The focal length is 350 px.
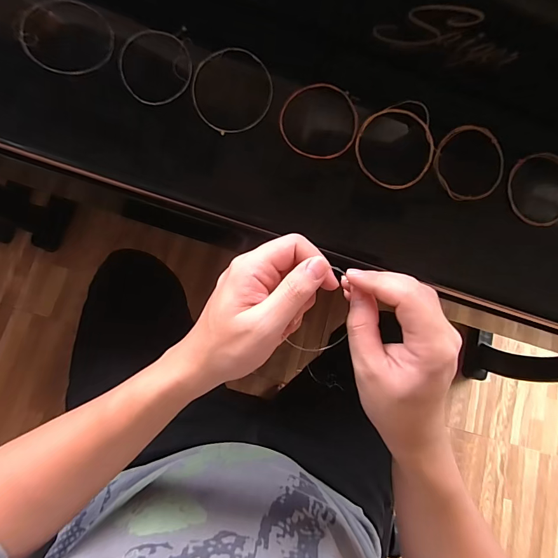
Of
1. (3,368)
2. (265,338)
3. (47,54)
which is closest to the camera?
(265,338)

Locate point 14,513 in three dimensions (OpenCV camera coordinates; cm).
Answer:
(-18.1, 16.0, 24.2)

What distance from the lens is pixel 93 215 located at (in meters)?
1.06

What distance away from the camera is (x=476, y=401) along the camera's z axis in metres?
1.14

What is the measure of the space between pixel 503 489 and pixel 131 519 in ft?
4.07

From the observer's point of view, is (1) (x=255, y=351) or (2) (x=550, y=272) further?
(2) (x=550, y=272)

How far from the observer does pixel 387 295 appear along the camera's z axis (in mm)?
217

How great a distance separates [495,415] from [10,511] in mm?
1290

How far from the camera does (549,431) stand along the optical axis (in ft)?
3.77

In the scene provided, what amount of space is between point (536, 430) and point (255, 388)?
92.0 centimetres

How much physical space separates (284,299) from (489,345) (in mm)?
1110

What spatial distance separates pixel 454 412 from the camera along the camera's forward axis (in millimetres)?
1122

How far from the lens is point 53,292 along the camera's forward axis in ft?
3.43

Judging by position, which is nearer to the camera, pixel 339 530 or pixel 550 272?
pixel 339 530

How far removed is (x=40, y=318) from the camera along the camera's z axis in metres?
1.03

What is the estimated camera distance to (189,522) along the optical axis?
28.4 centimetres

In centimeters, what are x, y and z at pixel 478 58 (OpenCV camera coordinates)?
(17.7, -19.5, 31.4)

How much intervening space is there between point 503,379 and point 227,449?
109.1 centimetres

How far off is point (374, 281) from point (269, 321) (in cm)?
7.1

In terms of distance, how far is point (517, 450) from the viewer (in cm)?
112.9

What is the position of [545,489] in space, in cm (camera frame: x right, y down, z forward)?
(84.3, 66.4, 112.2)

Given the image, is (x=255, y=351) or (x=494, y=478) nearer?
(x=255, y=351)

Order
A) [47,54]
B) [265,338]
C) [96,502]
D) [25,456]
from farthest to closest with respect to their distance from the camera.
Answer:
1. [96,502]
2. [47,54]
3. [25,456]
4. [265,338]
